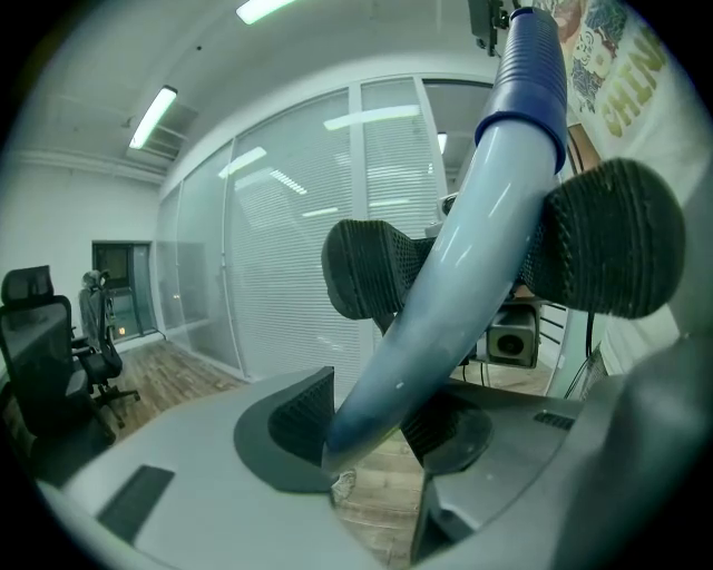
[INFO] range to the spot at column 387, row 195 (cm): 88.5
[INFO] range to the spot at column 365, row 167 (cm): 88.7
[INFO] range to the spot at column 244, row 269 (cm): 119.1
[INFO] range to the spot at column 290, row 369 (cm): 118.9
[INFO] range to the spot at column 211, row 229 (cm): 126.6
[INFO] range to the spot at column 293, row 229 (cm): 104.3
